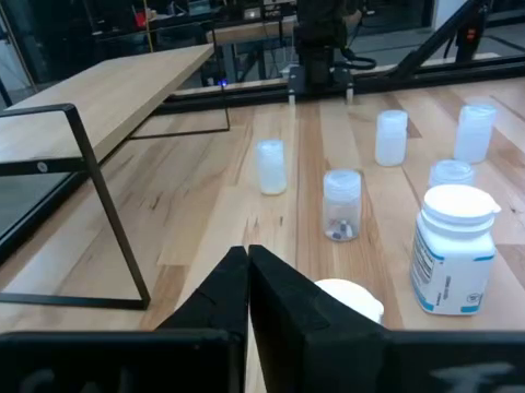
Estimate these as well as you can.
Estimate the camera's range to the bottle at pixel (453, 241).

8.8 inches

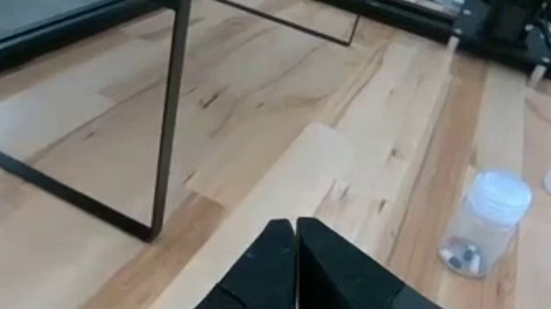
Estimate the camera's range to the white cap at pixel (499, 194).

12.1 inches

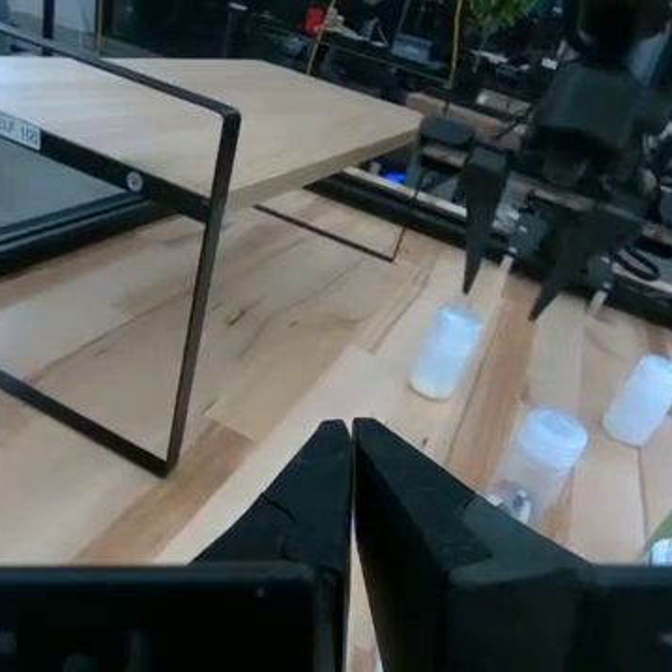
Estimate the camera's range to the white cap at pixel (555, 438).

12.5 inches

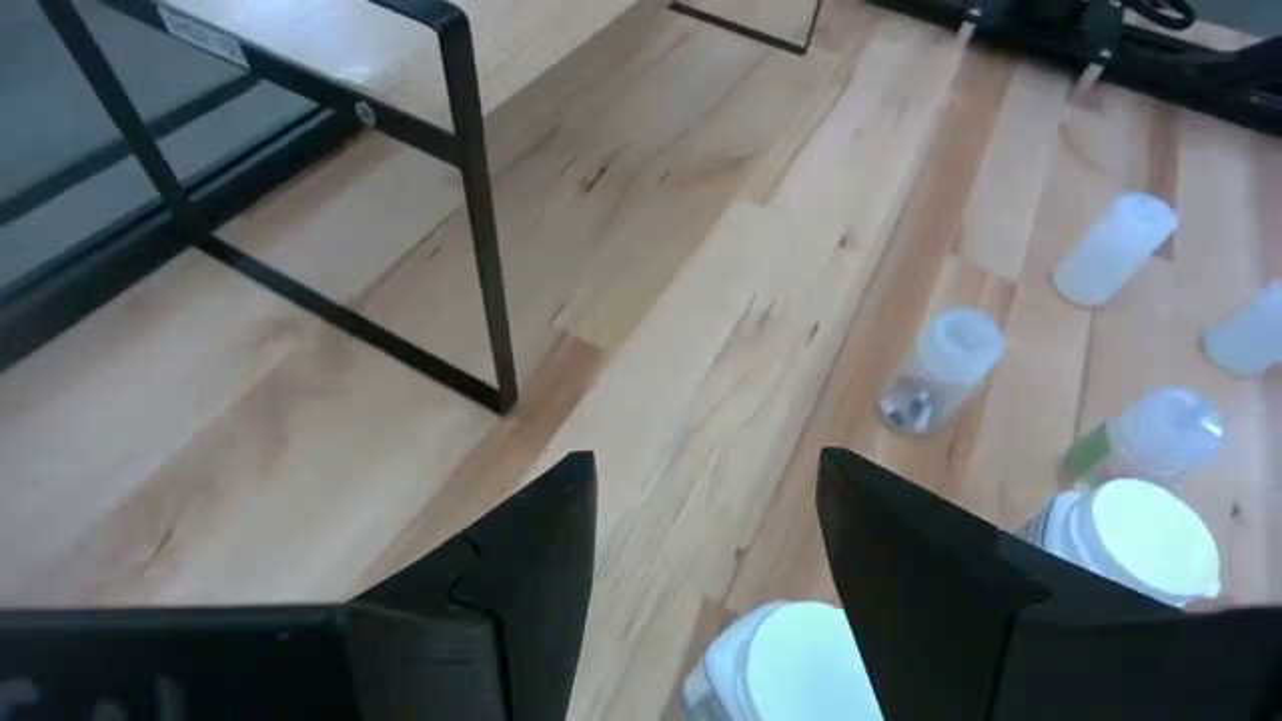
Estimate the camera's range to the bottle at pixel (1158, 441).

10.3 inches

